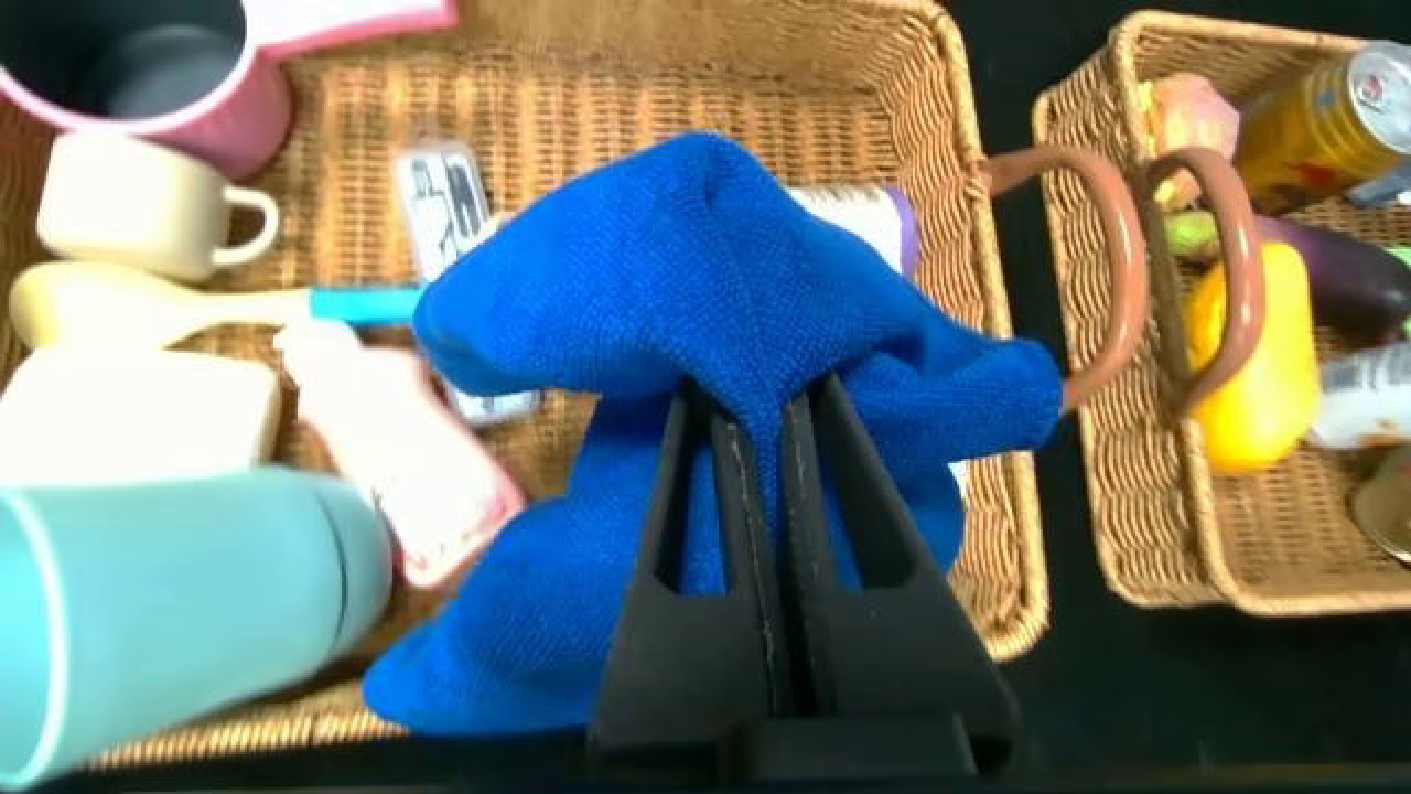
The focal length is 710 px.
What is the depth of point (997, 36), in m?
0.43
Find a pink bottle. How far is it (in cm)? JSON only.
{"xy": [408, 451], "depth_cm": 26.5}
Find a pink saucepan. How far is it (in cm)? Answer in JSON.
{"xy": [153, 65], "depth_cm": 28.4}
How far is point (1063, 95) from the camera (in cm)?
39.5
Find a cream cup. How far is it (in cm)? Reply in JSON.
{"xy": [133, 210], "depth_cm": 24.7}
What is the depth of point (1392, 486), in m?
0.38
